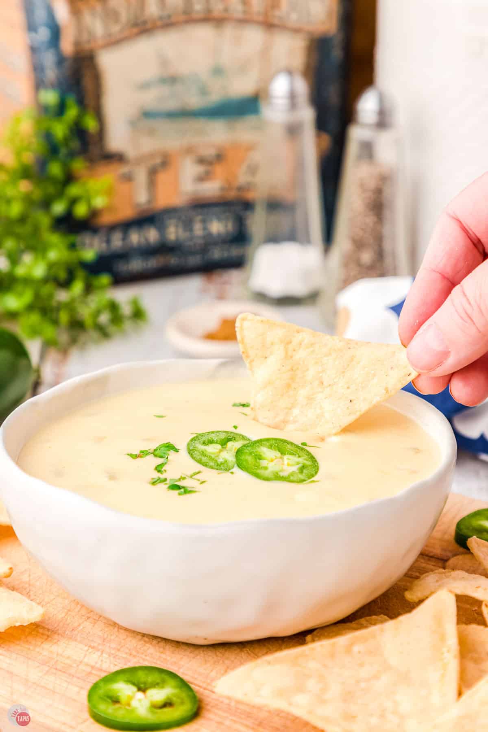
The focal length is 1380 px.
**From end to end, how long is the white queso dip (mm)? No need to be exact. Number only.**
136

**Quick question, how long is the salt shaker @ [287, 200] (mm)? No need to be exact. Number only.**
137

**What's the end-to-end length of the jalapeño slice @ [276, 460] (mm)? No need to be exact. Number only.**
27

